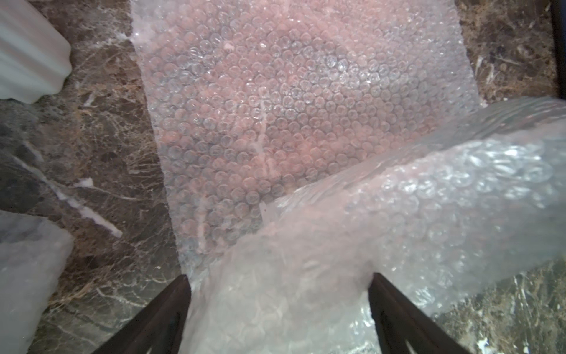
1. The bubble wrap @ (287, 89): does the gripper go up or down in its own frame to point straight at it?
Up
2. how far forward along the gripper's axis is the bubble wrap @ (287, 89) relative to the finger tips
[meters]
0.116 meters
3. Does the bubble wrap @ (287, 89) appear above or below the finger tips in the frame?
Above
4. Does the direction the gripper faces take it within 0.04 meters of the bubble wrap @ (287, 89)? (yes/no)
No
